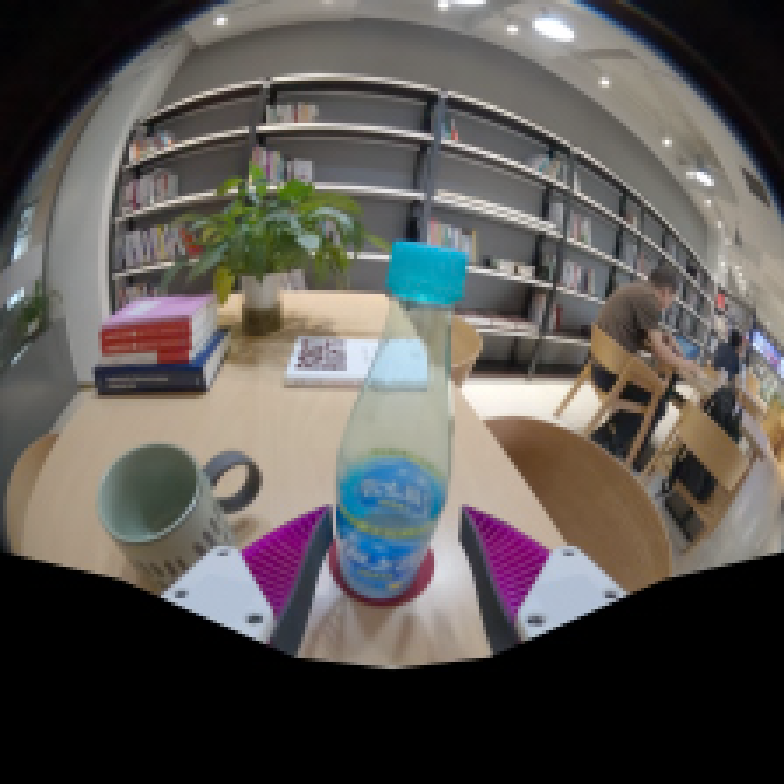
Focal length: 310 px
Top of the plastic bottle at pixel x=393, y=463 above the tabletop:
22.8 centimetres
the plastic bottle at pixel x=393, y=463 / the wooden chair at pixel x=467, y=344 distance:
75.0 centimetres
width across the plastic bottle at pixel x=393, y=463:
4.5 centimetres
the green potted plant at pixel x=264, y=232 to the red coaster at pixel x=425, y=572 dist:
52.6 centimetres
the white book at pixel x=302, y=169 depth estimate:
142.9 centimetres
